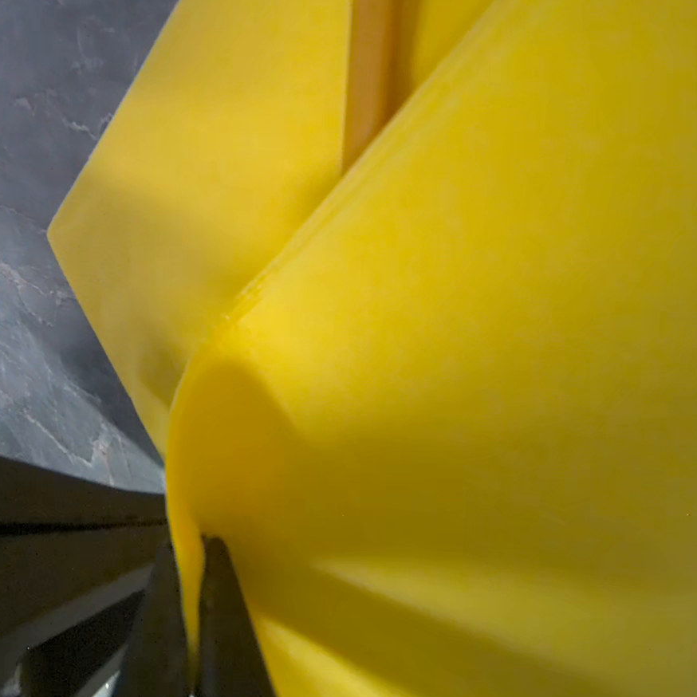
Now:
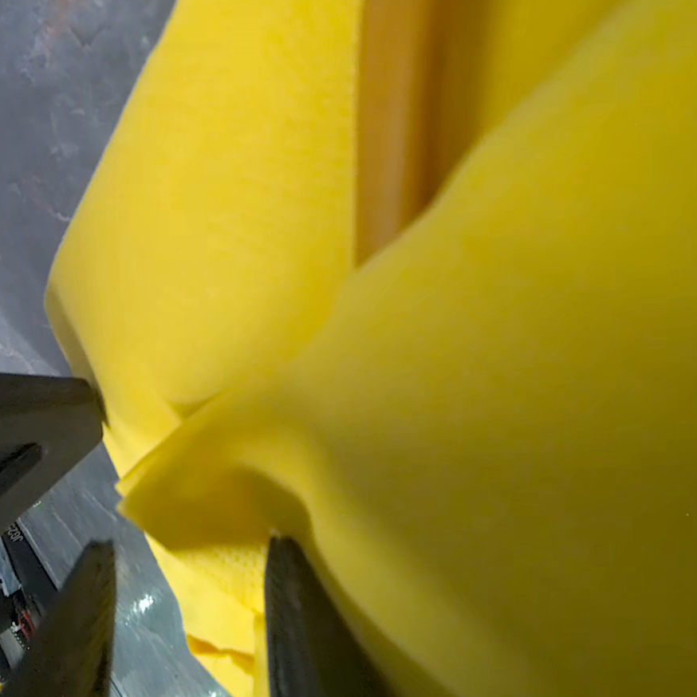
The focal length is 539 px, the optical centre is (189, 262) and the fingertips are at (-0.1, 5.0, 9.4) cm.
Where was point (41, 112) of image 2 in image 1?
[66, 30]
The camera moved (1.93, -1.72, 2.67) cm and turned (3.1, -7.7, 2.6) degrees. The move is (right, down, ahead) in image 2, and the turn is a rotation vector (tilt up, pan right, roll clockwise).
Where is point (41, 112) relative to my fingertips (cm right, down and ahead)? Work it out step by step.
Same point in image 1: (66, 30)
Lens distortion: small
With the camera's turn undone = (66, 30) rotated by (-3.1, 7.7, -2.6) degrees = (133, 72)
Shift in x = 133 - 41 = 92 px
Pixels from centre = 133 - 189 = -56 px
Depth = (focal length * move right - pixels from centre * move ahead) / shift = (539 * 1.93 - (-56) * 2.67) / 92 = (1040.27 - (-149.52)) / 92 = 1189.79 / 92 = 12.9 cm
Right of the camera: about -3.6 cm
Down from the camera: about -3.4 cm
Offset = (right, down, depth) - fingertips = (-3.6, -3.4, 12.9) - (-0.1, 5.0, 9.4) = (-3.5, -8.4, 3.5) cm
Would closing now pinch that exact spot? no
